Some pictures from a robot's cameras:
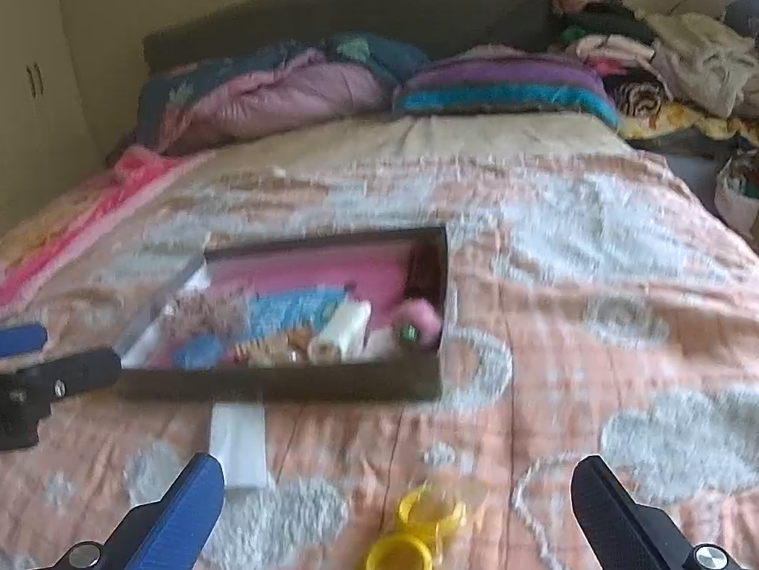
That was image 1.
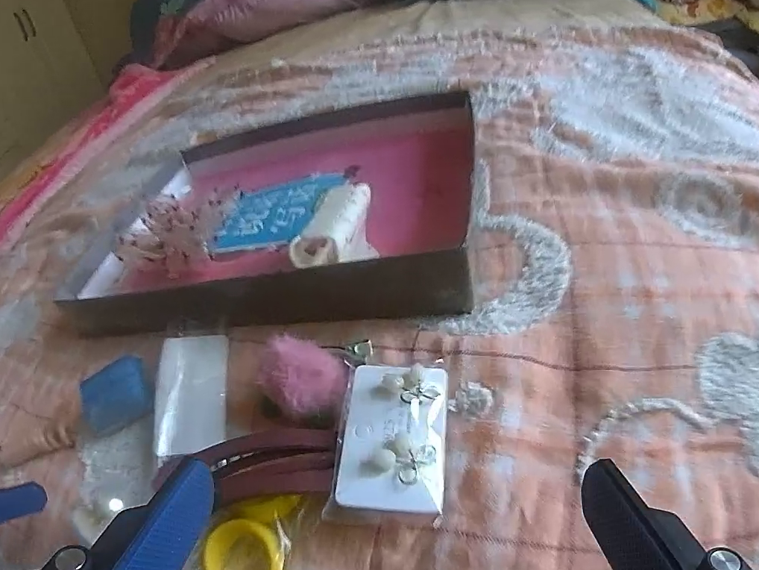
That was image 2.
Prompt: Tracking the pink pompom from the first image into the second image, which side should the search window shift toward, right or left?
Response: left

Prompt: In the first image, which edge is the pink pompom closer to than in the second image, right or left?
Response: right

